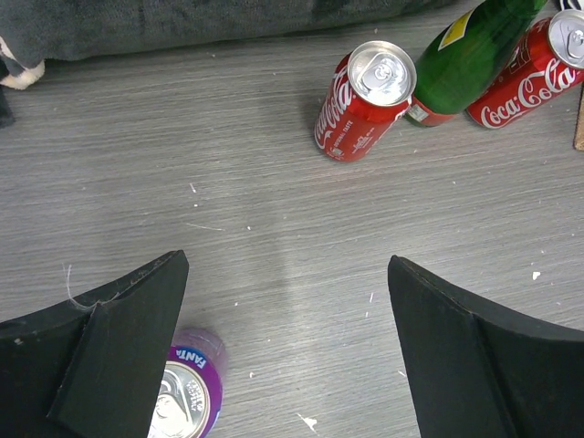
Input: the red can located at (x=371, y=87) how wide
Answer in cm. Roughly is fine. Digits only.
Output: 6
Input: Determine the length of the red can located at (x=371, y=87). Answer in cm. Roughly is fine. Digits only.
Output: 11
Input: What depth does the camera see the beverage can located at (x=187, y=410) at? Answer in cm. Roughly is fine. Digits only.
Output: 21
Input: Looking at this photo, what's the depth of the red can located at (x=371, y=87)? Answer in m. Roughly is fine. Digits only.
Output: 0.26
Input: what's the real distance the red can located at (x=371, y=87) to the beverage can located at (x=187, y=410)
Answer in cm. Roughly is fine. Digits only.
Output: 25
